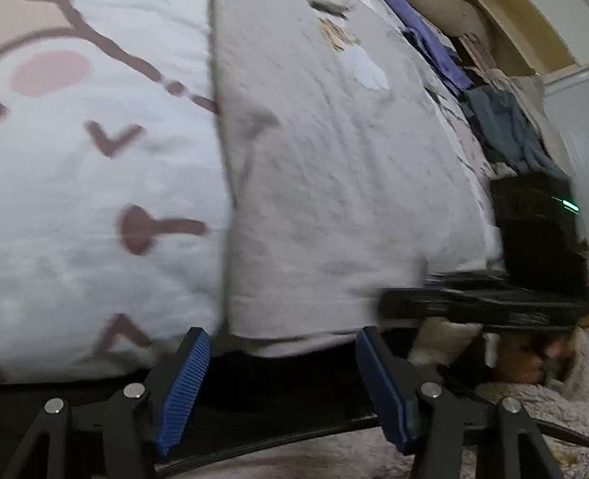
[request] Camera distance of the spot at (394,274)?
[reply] 0.201 metres
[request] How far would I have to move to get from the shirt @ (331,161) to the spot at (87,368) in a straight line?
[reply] 0.187 metres
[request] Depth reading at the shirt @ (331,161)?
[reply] 0.196 metres
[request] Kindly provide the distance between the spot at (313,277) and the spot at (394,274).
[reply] 0.078 metres
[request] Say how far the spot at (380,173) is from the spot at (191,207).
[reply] 0.166 metres
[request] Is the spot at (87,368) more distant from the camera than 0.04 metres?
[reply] Yes
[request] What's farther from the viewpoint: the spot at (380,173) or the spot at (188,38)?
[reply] The spot at (380,173)
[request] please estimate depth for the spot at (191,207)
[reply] 0.135 metres
